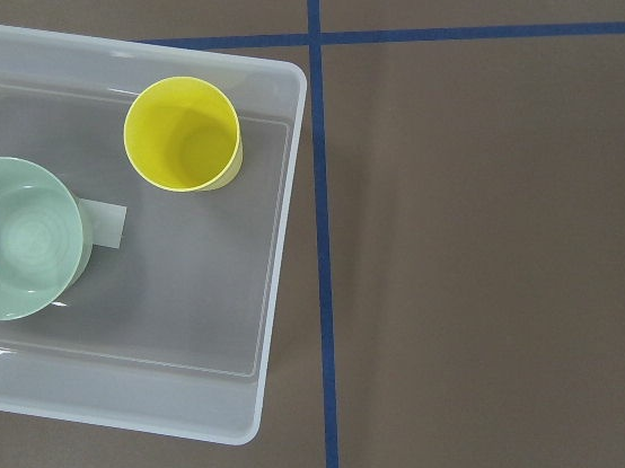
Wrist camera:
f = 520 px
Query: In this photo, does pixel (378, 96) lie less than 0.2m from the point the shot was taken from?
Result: nope
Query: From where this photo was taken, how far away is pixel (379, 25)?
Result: 0.431m
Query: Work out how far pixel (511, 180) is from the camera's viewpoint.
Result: 0.426m
